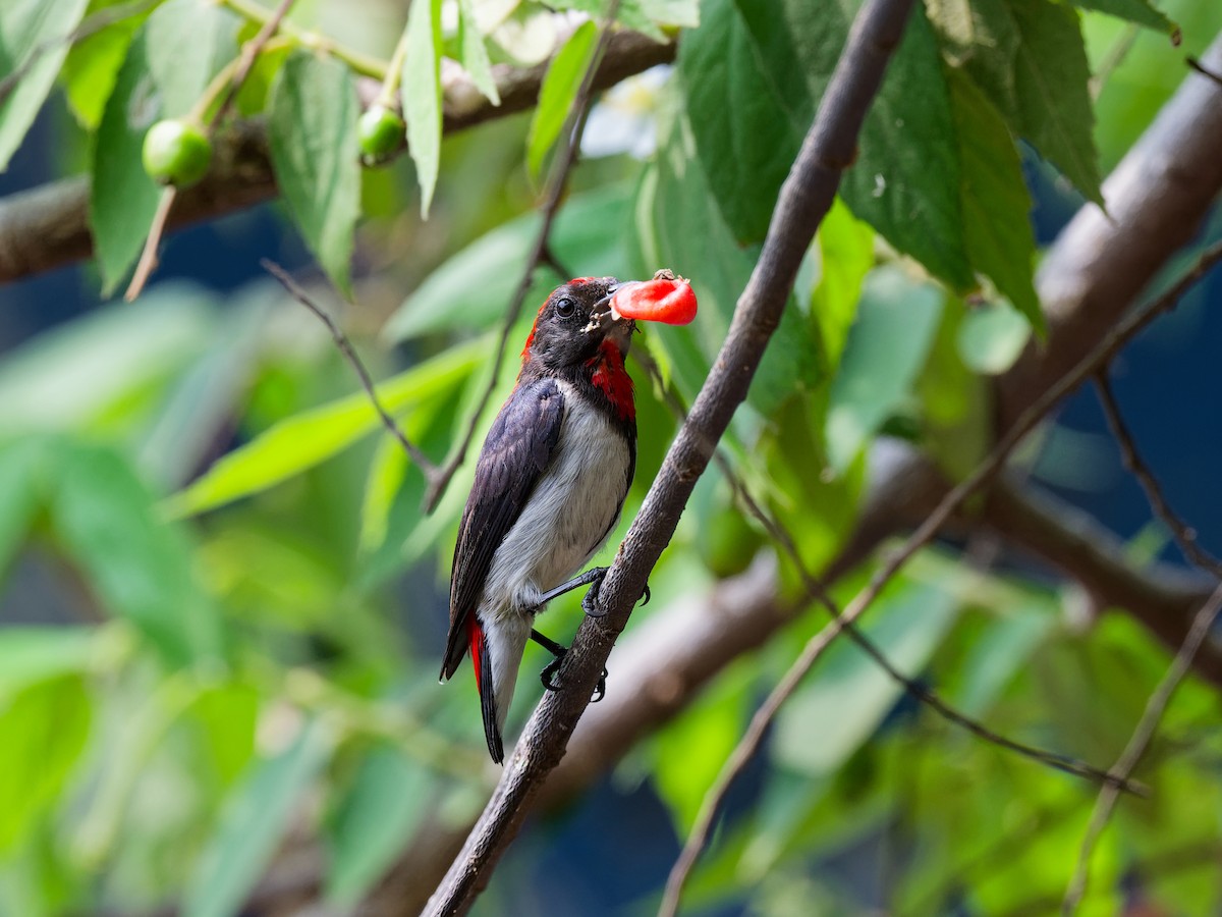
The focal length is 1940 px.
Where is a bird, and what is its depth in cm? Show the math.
Location: (544, 490)
Endpoints: (493, 758), (606, 277)
Size in pixels = √((606 - 493)² + (758 - 277)²) = 494 px
True size ≈ 8.5 cm
Distance = focal length × true size / size in pixels = 1940 × 8.5 / 494 = 33.4 cm
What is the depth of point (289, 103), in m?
0.440
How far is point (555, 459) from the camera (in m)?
0.337
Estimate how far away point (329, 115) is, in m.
0.434
